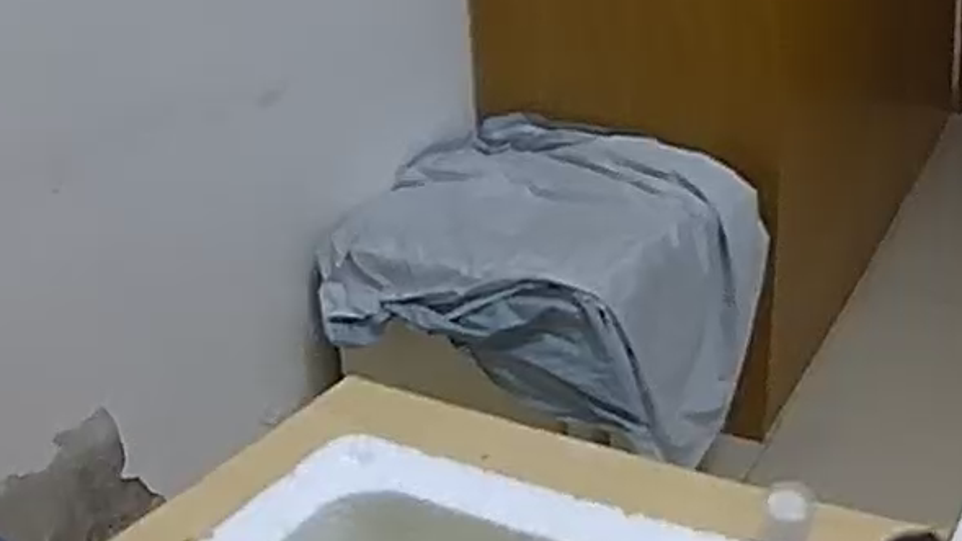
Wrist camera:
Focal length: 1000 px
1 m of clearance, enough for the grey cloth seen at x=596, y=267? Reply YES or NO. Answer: YES
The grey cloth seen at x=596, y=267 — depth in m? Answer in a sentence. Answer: Seen from the camera, the grey cloth seen at x=596, y=267 lies at a depth of 1.38 m.
